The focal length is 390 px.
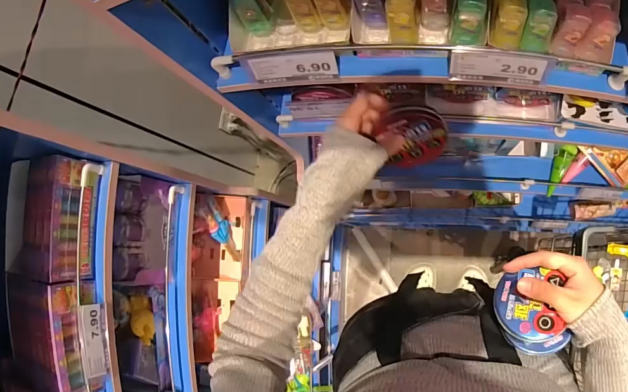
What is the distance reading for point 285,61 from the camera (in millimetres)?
371

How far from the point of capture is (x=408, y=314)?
422mm

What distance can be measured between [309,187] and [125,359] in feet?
1.512

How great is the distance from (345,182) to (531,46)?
22.6cm

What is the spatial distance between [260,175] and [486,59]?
1402 mm

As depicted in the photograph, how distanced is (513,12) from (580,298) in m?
0.281

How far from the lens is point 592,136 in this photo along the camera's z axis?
47.3cm

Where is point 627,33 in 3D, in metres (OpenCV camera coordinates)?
(0.317, -0.199, 0.299)

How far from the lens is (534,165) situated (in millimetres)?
691

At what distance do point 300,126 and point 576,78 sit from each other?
0.395 m

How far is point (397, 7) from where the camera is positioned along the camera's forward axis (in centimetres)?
31.0

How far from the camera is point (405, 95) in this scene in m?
0.525

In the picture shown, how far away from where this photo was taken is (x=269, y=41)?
16.29 inches

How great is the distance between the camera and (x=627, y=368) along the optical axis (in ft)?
0.885

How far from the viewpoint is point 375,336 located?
41.5 centimetres

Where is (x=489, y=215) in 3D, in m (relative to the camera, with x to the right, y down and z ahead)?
(0.460, 0.048, 0.955)

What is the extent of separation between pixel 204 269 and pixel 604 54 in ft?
2.563

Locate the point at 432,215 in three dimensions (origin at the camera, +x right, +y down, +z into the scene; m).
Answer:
(0.310, 0.051, 0.994)
